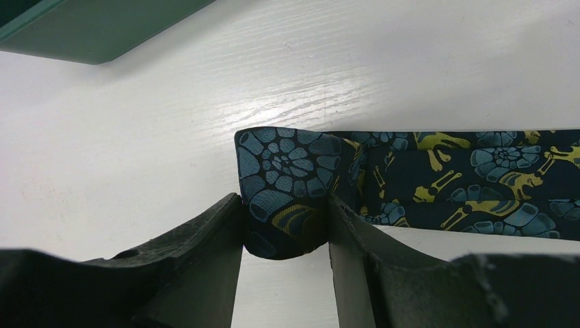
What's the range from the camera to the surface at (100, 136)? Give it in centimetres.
23 cm
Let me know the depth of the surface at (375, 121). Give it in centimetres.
20 cm
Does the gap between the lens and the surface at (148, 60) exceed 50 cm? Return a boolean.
False
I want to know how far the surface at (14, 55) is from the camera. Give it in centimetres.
24 cm
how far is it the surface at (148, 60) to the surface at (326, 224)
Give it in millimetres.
183 mm
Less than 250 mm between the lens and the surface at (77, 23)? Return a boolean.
True
